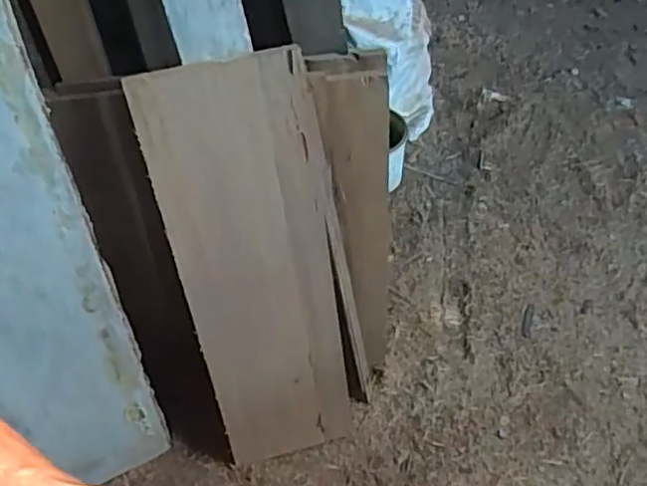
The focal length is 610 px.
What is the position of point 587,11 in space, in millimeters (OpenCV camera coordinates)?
(980, -858, 2264)

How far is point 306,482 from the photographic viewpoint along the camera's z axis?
1.23 meters

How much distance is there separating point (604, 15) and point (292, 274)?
185.3 cm

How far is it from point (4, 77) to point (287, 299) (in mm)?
541

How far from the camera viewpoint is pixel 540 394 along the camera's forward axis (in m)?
1.35

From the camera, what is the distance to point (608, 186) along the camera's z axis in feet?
5.54

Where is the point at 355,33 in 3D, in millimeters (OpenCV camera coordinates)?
(77, -501, 1461)

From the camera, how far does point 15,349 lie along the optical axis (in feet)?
3.17

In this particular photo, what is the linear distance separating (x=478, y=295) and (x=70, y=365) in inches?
36.35

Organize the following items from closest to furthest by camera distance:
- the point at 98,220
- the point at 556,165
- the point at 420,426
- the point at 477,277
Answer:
the point at 98,220 → the point at 420,426 → the point at 477,277 → the point at 556,165

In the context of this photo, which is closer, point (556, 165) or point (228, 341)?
point (228, 341)

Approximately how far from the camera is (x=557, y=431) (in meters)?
1.30

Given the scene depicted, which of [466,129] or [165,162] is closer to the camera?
[165,162]

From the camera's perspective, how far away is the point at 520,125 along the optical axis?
1849 mm

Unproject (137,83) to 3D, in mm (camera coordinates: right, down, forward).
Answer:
(-240, -207, 791)

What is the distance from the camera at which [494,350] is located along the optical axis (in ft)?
4.59

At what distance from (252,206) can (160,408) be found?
0.52 metres

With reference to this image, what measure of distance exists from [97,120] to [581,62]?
1.74 m

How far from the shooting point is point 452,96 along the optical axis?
6.299ft

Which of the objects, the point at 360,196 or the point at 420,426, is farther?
the point at 420,426

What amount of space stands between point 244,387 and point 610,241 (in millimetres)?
1040

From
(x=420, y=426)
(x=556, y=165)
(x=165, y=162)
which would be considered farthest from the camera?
(x=556, y=165)

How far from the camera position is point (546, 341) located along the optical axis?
1422mm
